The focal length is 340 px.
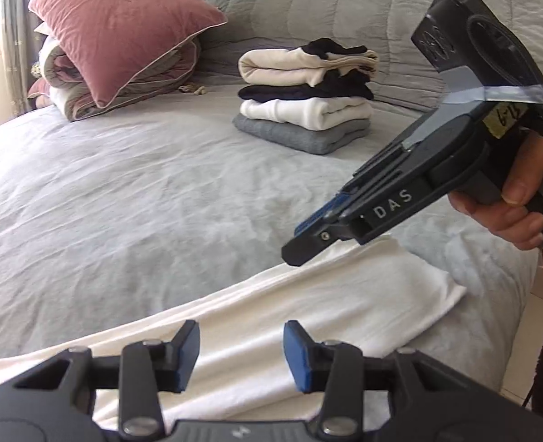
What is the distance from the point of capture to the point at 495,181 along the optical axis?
0.170 metres

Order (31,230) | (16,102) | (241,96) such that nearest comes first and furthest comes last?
(31,230) < (241,96) < (16,102)

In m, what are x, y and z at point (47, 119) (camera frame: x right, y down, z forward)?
(-0.779, -0.378, 0.975)

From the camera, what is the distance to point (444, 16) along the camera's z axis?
0.131 m

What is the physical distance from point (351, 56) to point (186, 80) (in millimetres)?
761

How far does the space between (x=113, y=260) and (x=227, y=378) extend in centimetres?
17.0

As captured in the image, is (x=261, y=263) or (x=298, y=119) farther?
(x=298, y=119)

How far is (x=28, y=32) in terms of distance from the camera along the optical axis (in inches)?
62.89

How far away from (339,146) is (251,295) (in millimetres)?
356

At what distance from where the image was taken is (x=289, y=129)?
0.530 meters

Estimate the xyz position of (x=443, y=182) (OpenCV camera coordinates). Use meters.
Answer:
(0.082, -0.019, 0.147)

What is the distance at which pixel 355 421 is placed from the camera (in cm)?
6.0

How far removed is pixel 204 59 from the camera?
3.551ft

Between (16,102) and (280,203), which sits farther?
(16,102)

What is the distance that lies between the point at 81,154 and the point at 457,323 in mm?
645

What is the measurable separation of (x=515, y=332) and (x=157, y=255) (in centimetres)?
33.1

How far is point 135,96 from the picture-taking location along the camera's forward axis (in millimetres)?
958

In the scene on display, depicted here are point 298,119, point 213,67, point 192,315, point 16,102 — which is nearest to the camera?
point 192,315

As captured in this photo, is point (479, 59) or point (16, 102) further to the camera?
point (16, 102)

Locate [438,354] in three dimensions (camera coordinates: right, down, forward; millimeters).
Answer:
(115, 86, 196)

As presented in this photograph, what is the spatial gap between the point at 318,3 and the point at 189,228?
29.17 inches

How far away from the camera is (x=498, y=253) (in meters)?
0.288

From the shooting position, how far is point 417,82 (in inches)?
26.11
